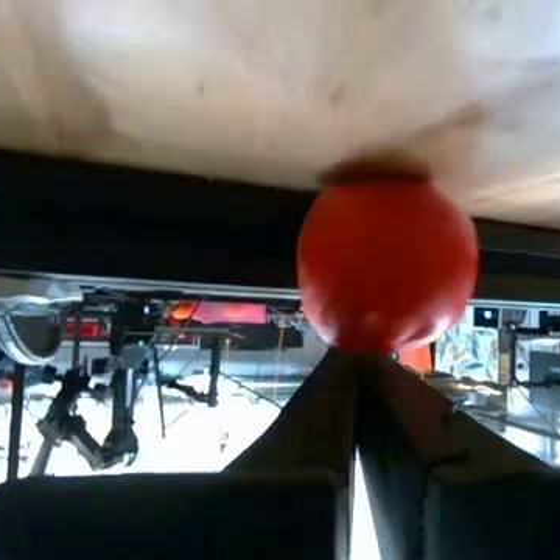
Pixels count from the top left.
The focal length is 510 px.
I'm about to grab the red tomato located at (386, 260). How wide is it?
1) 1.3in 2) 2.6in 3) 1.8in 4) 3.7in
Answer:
1) 1.3in
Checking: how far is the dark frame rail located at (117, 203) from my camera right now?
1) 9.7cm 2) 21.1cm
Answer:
1) 9.7cm
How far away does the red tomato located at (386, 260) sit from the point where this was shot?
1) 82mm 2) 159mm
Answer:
1) 82mm
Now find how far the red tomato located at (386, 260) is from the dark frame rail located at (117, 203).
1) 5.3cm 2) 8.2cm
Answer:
1) 5.3cm
